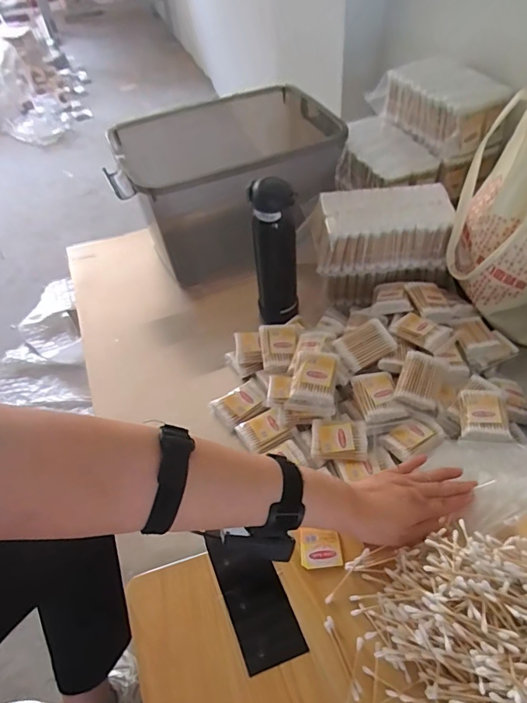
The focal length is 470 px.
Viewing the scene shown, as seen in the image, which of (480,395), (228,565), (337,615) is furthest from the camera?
(480,395)

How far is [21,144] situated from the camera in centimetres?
242.7

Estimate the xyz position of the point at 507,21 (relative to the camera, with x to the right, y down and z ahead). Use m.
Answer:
(0.589, -0.759, 1.274)

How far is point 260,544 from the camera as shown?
423 millimetres

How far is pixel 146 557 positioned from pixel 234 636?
159 mm

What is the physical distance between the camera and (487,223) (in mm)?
681

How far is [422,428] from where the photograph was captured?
24.08 inches

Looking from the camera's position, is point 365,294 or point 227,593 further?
point 365,294

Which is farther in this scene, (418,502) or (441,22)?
(441,22)

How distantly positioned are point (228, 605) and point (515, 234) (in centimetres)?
58.9

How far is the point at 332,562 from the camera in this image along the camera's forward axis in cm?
45.8

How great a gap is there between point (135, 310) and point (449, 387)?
59.4cm

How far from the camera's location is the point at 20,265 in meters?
1.839

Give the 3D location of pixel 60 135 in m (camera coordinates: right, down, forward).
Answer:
(-0.949, -0.963, 2.534)

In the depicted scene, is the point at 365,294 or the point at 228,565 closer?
the point at 228,565

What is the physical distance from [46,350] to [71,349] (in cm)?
7.5

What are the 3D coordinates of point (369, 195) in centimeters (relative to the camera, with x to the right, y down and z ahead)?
(17.1, -23.2, 80.0)

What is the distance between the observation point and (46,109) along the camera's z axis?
8.501 feet

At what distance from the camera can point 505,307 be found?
719 mm

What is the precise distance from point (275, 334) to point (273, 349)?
0.088 ft

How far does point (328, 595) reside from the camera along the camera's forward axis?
434 millimetres

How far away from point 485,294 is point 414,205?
17.5 cm

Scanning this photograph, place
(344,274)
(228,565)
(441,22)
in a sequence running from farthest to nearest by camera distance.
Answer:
(441,22) > (344,274) > (228,565)
